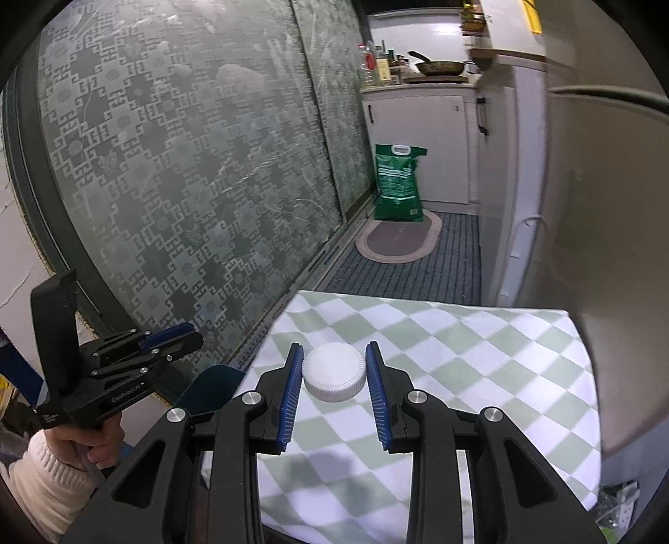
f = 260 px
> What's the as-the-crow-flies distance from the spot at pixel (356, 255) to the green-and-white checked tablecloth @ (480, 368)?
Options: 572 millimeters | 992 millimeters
992 millimeters
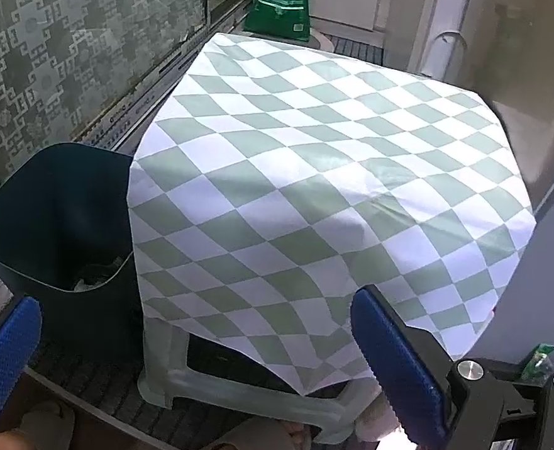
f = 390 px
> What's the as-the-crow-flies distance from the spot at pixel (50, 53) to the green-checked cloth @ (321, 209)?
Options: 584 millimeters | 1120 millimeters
584 millimeters
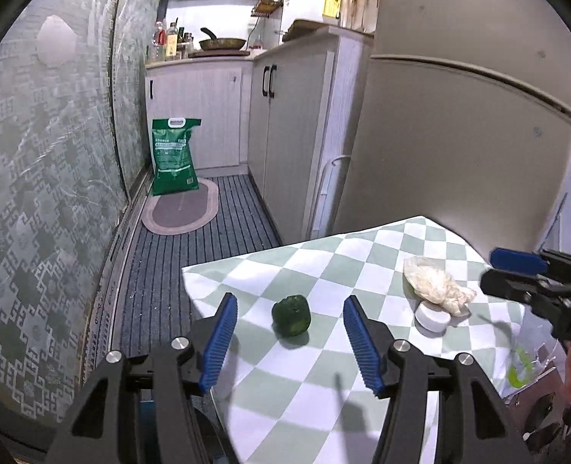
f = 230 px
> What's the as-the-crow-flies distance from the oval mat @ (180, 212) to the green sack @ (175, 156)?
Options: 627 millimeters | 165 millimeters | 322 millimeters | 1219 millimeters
322 millimeters
